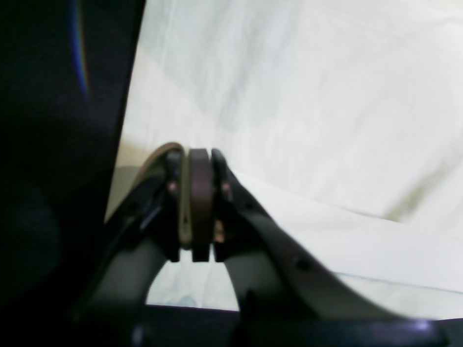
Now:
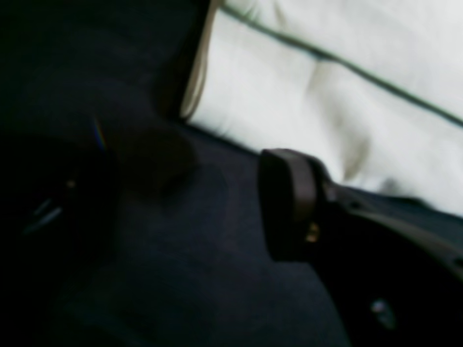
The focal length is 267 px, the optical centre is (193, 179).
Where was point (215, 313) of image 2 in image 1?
out of view
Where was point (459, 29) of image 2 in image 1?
[361, 125]
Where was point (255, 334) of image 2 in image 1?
out of view
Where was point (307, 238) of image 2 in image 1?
on the gripper
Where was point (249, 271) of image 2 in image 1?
out of view
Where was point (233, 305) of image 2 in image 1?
out of view
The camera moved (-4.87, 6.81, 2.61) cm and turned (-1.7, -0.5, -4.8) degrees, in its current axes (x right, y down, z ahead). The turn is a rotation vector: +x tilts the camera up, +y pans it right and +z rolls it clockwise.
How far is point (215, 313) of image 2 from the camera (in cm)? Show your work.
In image 1: out of view, so can't triangulate
Estimated depth ≈ 13.6 cm
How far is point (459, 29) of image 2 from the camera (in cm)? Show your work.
In image 1: (361, 125)
Lens distortion: too large to triangulate
Estimated depth ≈ 18.3 cm
